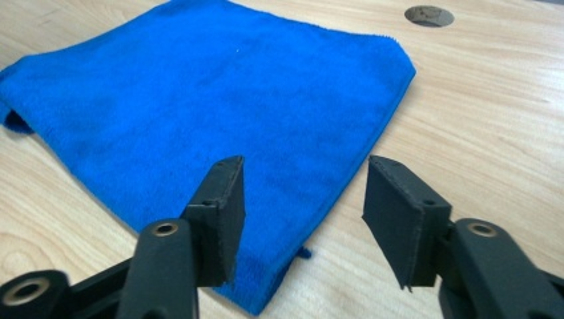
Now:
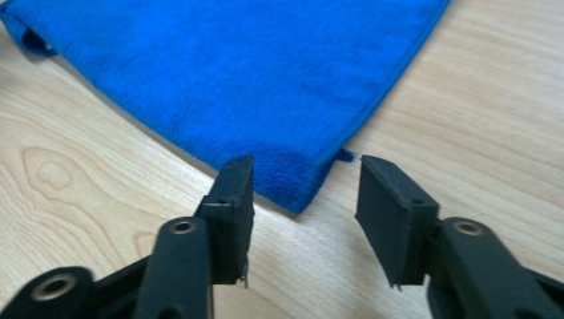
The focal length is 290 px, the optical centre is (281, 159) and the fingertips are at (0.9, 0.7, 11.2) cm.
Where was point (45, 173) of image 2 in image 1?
[10, 263]
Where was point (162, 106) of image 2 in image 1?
[135, 200]
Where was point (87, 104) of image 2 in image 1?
[62, 187]
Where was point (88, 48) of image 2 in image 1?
[69, 134]
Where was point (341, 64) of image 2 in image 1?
[304, 157]
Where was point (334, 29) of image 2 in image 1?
[300, 122]
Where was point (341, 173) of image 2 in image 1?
[300, 271]
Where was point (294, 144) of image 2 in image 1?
[254, 248]
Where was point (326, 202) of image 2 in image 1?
[285, 302]
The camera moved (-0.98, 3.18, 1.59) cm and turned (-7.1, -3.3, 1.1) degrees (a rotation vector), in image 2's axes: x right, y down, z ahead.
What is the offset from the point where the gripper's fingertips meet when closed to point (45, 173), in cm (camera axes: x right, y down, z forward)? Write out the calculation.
Same point in image 1: (10, 263)
Lens distortion: small
With the camera's turn undone = (10, 263) rotated by (7.1, 3.3, -1.1) degrees = (50, 225)
Parallax in y = 225 − 173 = 52 px
Pixels from centre = 225 − 159 = 66 px
Depth = (focal length × move down − pixels from centre × move ahead) ÷ parallax = (290 × 3.18 − 66 × 1.59) ÷ 52 = (922.2 − 104.94) ÷ 52 = 817.26 ÷ 52 = 15.7 cm
Right of the camera = (x − centre x) × depth ÷ focal length = (45 − 281) × 15.7 ÷ 290 = -12.8 cm
Down from the camera = (y − centre y) × depth ÷ focal length = (173 − 159) × 15.7 ÷ 290 = 0.8 cm
Offset = (right, down, depth) − fingertips = (-12.8, 0.8, 15.7) − (0.9, 0.7, 11.2) = (-13.7, 0.1, 4.5) cm
Between the fingers? no
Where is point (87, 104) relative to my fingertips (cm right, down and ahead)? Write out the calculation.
Same point in image 1: (62, 187)
Lens distortion: small
With the camera's turn undone = (62, 187) rotated by (7.1, 3.3, -1.1) degrees = (88, 154)
Parallax in y = 154 − 104 = 50 px
Pixels from centre = 154 − 159 = -5 px
Depth = (focal length × move down − pixels from centre × move ahead) ÷ parallax = (290 × 3.18 − (-5) × 1.59) ÷ 50 = (922.2 − (-7.95)) ÷ 50 = 930.15 ÷ 50 = 18.6 cm
Right of the camera ≈ -12.6 cm
Down from the camera ≈ -3.6 cm
Offset = (right, down, depth) − fingertips = (-12.6, -3.6, 18.6) − (0.9, 0.7, 11.2) = (-13.5, -4.3, 7.4) cm
Between the fingers? no
